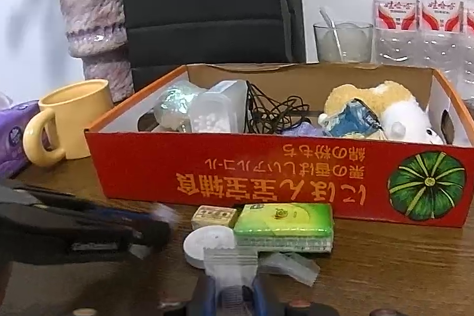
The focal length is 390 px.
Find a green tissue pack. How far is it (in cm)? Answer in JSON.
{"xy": [284, 227], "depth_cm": 25.9}
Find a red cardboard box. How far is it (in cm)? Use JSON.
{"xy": [234, 177], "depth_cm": 31.0}
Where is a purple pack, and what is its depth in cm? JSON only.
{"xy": [3, 140], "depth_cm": 41.9}
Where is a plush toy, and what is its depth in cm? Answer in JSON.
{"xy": [387, 113], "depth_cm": 36.7}
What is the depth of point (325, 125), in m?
0.39
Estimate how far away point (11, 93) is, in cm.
90.6
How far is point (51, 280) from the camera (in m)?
0.27
